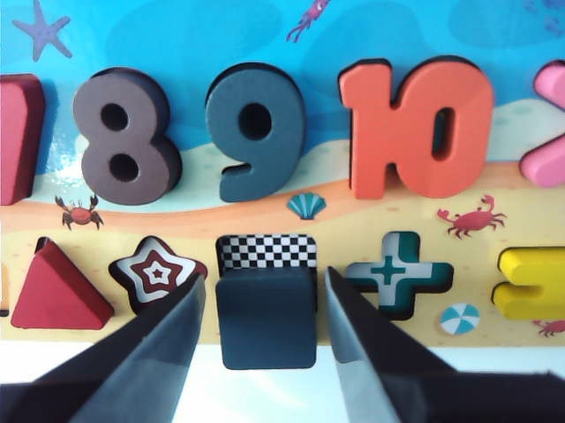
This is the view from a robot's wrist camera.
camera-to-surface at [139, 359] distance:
0.074 metres
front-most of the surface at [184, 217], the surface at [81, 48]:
the surface at [81, 48]
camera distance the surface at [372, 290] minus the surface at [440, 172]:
0.029 metres
